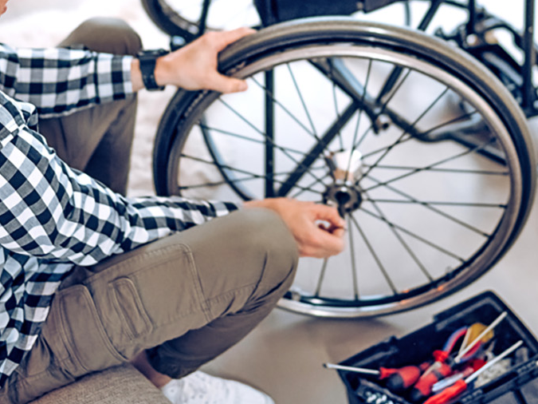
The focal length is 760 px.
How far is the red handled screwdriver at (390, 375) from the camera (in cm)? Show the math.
Opposite edges: (323, 365), (427, 365)
Physical size parallel to the image plane ≈ 19.8 cm
Size in the image = 427 - 323 = 104 px
Depth = focal length × physical size / size in the image = 760 × 19.8 / 104 = 144.7 cm
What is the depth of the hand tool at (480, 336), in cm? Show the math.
Opposite edges: (454, 359), (507, 314)
Physical size parallel to the image plane ≈ 13.7 cm
Size in the image = √((507 - 454)² + (359 - 314)²) = 70 px
Depth = focal length × physical size / size in the image = 760 × 13.7 / 70 = 148.7 cm
